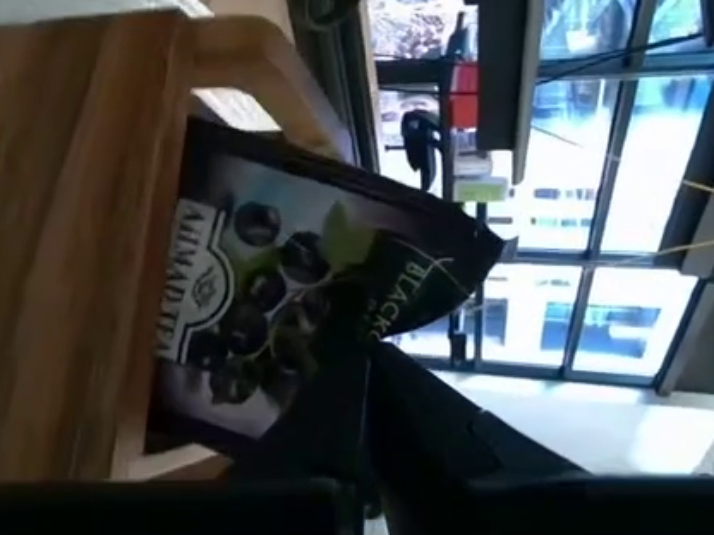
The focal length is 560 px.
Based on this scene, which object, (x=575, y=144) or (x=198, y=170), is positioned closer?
(x=198, y=170)

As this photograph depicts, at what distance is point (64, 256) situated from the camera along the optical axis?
99 mm

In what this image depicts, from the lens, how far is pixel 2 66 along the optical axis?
0.106m

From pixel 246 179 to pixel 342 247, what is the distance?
0.084ft

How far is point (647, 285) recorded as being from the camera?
13.431 feet

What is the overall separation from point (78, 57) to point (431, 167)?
3.236 metres

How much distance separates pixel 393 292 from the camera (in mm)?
120

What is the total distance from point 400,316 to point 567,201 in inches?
157.71

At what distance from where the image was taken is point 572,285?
4.249 m

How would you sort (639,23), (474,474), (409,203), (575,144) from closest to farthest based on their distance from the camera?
1. (474,474)
2. (409,203)
3. (639,23)
4. (575,144)

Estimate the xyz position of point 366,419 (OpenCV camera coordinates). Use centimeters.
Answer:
(0.1, 2.1, 7.7)

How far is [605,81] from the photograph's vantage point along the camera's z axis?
10.880 feet

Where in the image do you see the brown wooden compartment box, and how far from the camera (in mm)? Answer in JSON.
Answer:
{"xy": [43, 215], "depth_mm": 100}

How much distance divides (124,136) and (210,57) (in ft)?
0.079

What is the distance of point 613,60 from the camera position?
10.657 feet

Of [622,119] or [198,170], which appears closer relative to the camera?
[198,170]

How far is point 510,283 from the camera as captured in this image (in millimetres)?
4365

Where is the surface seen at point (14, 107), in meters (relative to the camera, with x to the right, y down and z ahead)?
(-0.067, -0.031, 0.104)
